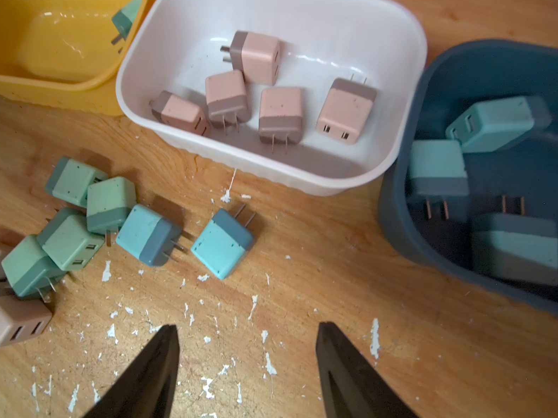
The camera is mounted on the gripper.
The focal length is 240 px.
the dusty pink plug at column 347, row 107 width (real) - 40 millimeters
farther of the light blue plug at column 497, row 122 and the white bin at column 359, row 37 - the white bin
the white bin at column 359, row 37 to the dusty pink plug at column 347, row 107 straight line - 66 millimeters
